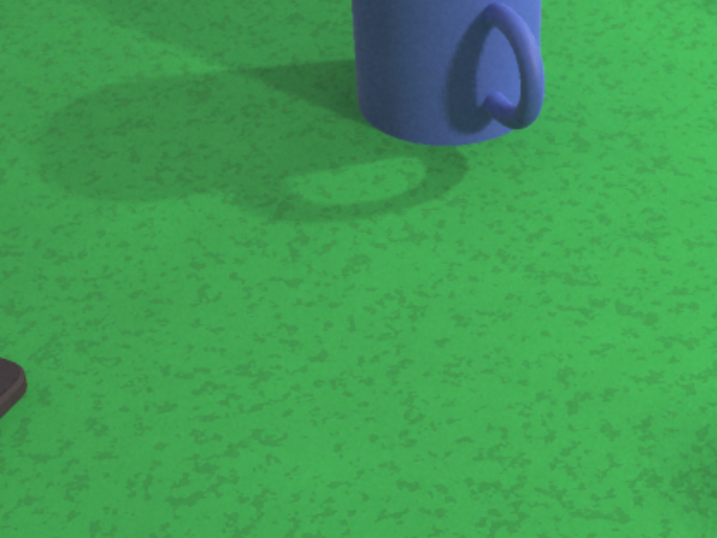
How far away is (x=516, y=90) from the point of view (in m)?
0.658

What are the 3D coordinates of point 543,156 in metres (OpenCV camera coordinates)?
(0.080, -0.049, 0.652)

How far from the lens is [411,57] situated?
2.097 feet

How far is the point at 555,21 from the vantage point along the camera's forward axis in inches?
29.32

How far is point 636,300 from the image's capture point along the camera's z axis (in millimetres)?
572

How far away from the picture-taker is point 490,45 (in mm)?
636

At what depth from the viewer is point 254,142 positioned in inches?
26.50

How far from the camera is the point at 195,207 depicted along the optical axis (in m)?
0.636

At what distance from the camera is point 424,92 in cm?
64.7
